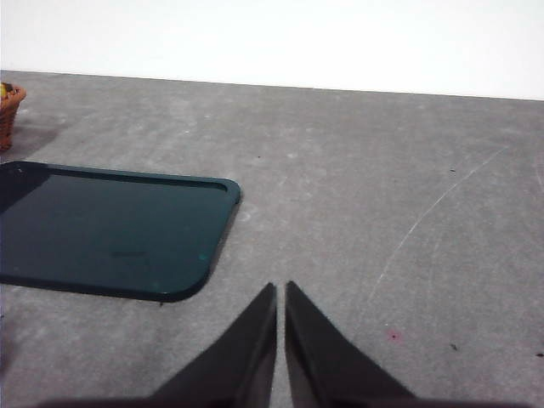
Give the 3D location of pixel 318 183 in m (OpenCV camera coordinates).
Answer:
(0.043, -0.021, 0.414)

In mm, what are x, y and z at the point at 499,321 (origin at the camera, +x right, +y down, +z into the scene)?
(151, 81, 263)

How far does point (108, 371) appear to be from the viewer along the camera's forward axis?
0.742ft

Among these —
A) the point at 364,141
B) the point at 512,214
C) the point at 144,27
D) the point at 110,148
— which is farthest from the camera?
the point at 144,27

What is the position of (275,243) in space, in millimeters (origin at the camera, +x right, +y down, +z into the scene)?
(-3, 35, 327)

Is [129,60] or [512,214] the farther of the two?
[129,60]

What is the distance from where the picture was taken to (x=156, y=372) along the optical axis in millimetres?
226

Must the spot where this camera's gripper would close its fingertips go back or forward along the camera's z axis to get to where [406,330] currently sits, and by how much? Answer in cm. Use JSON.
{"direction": "forward", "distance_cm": 13.2}

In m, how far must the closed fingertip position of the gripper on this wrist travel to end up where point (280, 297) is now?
0.159

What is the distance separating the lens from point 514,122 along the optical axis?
22.80 inches

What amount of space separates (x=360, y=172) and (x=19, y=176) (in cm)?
36.7

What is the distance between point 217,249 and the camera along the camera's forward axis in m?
0.316

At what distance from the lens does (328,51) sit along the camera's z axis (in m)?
0.662

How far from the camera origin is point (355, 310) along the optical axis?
0.269 metres

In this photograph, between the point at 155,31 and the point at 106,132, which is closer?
the point at 106,132

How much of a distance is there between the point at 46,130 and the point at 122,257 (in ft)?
1.036

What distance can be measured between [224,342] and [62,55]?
0.812 meters

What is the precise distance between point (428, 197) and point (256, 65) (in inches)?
16.82

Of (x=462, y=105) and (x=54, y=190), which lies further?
(x=462, y=105)

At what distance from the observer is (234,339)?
8.6cm

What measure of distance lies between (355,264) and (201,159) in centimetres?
23.5

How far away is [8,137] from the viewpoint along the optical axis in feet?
1.503

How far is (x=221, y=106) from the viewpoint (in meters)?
0.612

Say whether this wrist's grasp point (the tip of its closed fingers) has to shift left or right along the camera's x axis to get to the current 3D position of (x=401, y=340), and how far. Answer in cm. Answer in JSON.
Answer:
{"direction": "right", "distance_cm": 7.8}

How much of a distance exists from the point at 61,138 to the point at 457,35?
0.614m

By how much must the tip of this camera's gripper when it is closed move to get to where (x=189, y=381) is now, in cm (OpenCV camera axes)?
(-1.8, 0.3, -5.2)

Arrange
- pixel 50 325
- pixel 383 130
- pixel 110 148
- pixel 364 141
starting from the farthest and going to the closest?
1. pixel 383 130
2. pixel 364 141
3. pixel 110 148
4. pixel 50 325
